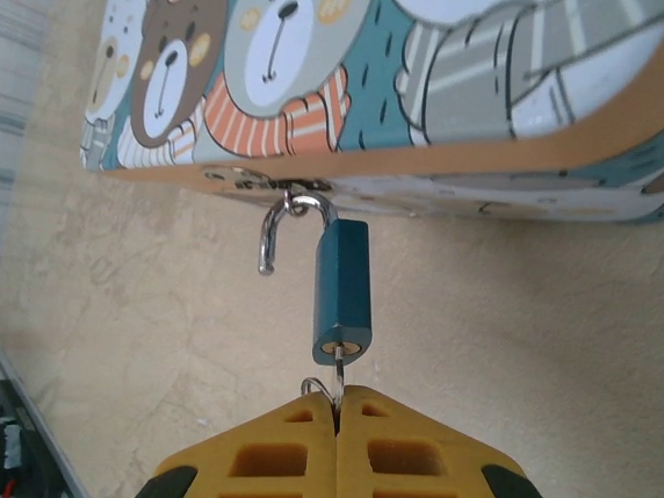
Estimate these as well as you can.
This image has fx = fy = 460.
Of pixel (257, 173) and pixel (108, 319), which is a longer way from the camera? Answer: In terms of distance to the camera, between pixel (257, 173) and pixel (108, 319) the larger belongs to pixel (108, 319).
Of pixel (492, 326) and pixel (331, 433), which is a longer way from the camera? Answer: In terms of distance to the camera, between pixel (492, 326) and pixel (331, 433) the larger belongs to pixel (492, 326).
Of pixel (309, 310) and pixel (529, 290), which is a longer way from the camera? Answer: In terms of distance to the camera, between pixel (309, 310) and pixel (529, 290) the larger belongs to pixel (309, 310).
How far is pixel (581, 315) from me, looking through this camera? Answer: From the viewpoint of this photo, pixel (581, 315) is 110 millimeters away.
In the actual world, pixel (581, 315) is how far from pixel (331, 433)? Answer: From pixel (581, 315) to pixel (331, 433) it is 72 millimeters.
